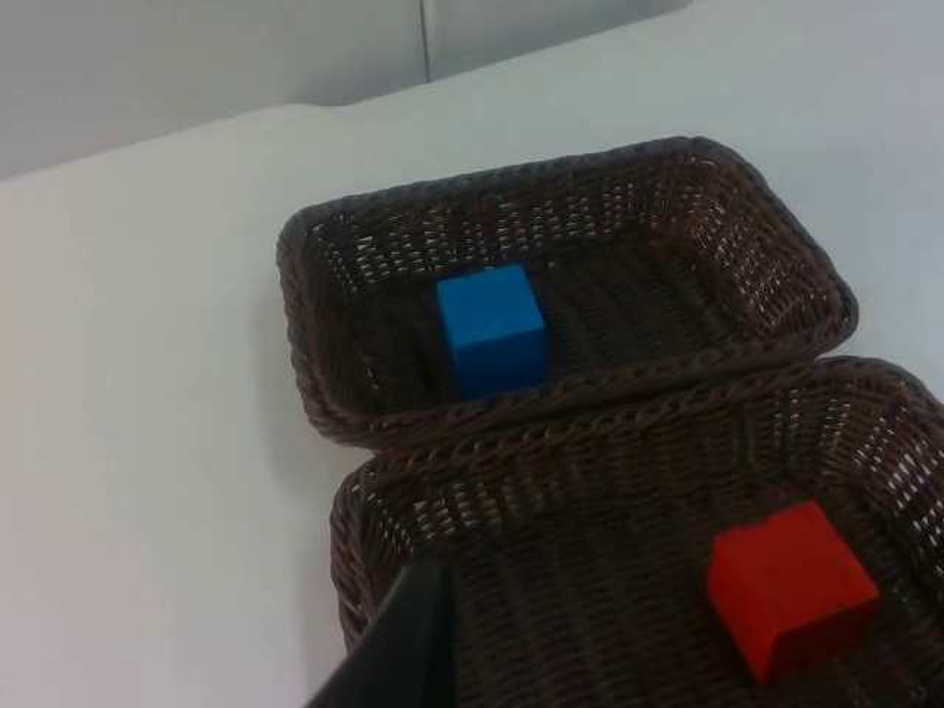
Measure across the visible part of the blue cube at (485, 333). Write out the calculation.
True size: about 5.0 cm
Opposite edges: (449, 342), (541, 321)
Size in the image = sqrt((541 - 449)^2 + (342 - 321)^2) = 94 px
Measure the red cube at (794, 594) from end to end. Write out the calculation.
True size: about 6.7 cm
Opposite edges: (758, 522), (827, 660)
Size in the image = sqrt((827 - 758)^2 + (660 - 522)^2) = 154 px
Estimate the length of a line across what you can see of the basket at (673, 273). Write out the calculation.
True size: about 29.2 cm
Opposite edges: (291, 341), (809, 237)
Size in the image = sqrt((809 - 291)^2 + (341 - 237)^2) = 528 px
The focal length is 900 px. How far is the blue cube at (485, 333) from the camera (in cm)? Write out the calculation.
Depth = focal length * true size / size in the image = 900 * 5.0 / 94 = 47.9 cm
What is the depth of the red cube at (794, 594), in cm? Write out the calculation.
Depth = focal length * true size / size in the image = 900 * 6.7 / 154 = 39.2 cm
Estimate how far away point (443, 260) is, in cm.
57.1
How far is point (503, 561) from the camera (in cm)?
44.2
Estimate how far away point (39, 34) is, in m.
0.632
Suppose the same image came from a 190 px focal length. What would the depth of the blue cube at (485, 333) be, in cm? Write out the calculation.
Depth = focal length * true size / size in the image = 190 * 5.0 / 94 = 10.1 cm
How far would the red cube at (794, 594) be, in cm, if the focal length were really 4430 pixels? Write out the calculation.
Depth = focal length * true size / size in the image = 4430 * 6.7 / 154 = 192.7 cm
